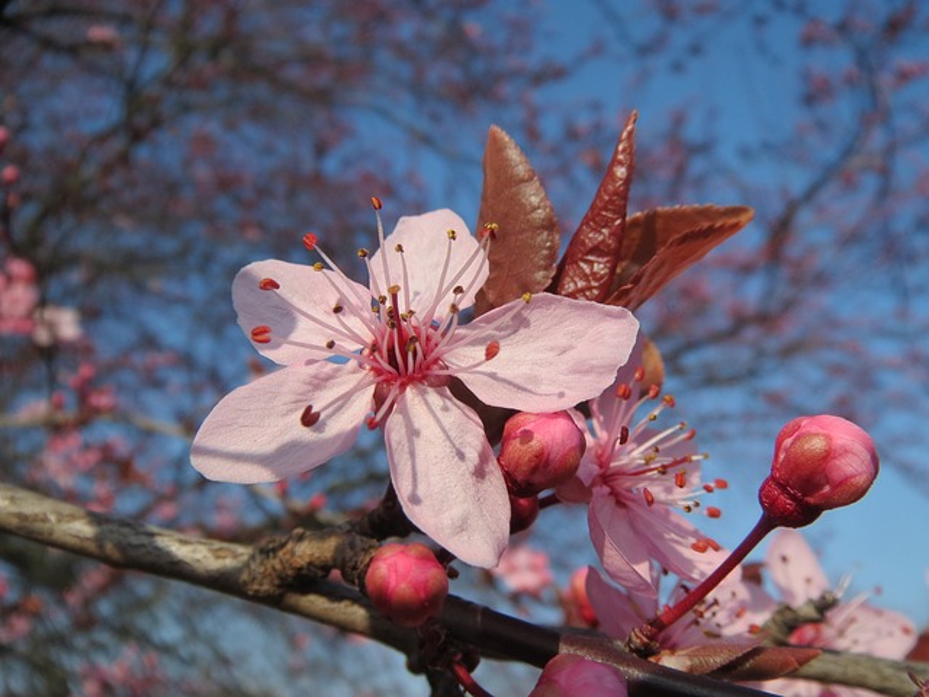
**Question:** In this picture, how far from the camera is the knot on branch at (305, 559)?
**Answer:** about 6.3 centimetres

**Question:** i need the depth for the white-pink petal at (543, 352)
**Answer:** about 6.3 centimetres

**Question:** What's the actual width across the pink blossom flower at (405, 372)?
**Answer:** about 2.3 centimetres

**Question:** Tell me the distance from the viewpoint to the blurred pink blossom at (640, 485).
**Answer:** about 6.8 centimetres

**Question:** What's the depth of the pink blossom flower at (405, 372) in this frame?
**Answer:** about 6.7 centimetres

